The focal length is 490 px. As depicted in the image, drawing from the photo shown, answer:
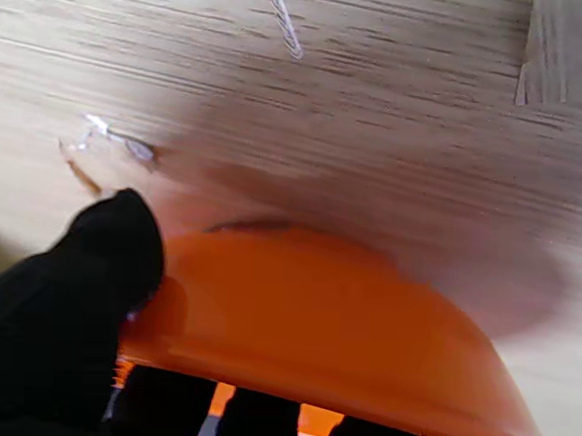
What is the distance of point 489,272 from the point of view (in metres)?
0.147

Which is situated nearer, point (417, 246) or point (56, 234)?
point (417, 246)

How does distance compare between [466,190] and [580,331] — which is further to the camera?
[580,331]

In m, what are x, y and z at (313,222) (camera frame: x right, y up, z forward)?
(0.006, -0.001, 0.138)

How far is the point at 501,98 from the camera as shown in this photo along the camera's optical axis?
88 mm

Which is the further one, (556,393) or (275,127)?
(556,393)

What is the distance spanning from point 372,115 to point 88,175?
82 millimetres

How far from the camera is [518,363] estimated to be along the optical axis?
0.220m

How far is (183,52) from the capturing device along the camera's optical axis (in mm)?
87

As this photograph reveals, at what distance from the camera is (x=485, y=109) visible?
0.297 feet

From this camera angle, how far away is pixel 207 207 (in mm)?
140

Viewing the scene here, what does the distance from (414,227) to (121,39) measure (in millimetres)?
83

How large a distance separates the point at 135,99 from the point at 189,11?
2.9 cm

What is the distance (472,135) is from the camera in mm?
97

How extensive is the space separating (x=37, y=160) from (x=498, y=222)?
0.121 meters

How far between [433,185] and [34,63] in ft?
0.289

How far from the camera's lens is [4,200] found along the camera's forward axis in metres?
0.163

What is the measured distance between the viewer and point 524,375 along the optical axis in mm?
236

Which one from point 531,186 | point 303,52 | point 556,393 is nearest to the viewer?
point 303,52

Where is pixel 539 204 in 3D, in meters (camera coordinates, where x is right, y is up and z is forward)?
(0.051, 0.003, 0.114)

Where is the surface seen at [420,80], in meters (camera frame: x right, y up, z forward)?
(0.021, 0.022, 0.086)

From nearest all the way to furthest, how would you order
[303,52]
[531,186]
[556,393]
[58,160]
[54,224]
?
1. [303,52]
2. [531,186]
3. [58,160]
4. [54,224]
5. [556,393]

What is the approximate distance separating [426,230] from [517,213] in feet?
0.068
